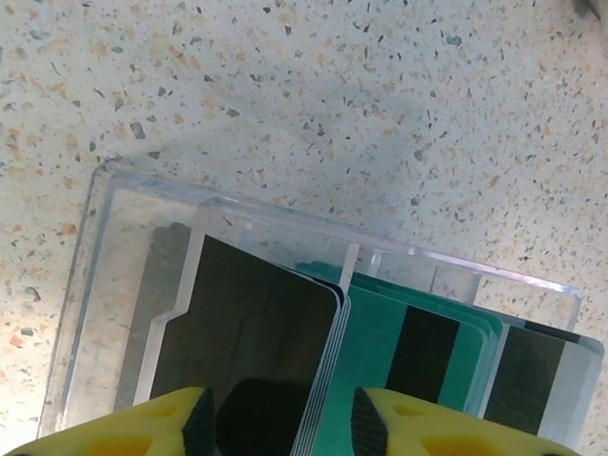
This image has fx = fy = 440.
which direction should the robot hand go, and how much, to face the dark card at pixel (255,322) straight on
In m, please. Answer: Roughly 0.006m left and 0.015m up.
Distance of the dark card at pixel (255,322) from the lens? In m, please. Answer: It's roughly 0.096m from the lens.
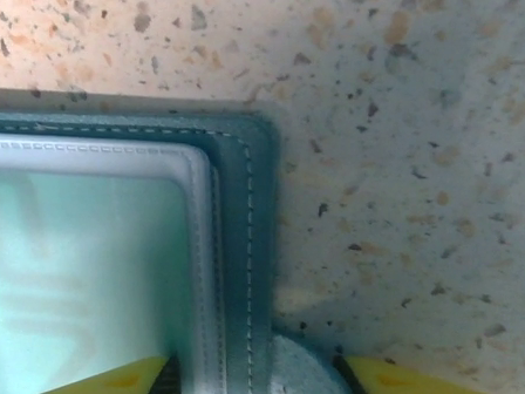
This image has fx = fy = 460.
Distance of the curled strap at pixel (300,393) from the lens? In m, please. Answer: It's roughly 0.087m from the lens.
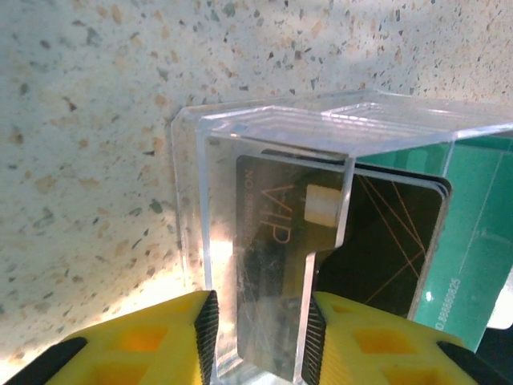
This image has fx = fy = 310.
Distance of the dark card at pixel (385,241) from the lens? In m, please. Answer: It's roughly 0.082m from the lens.
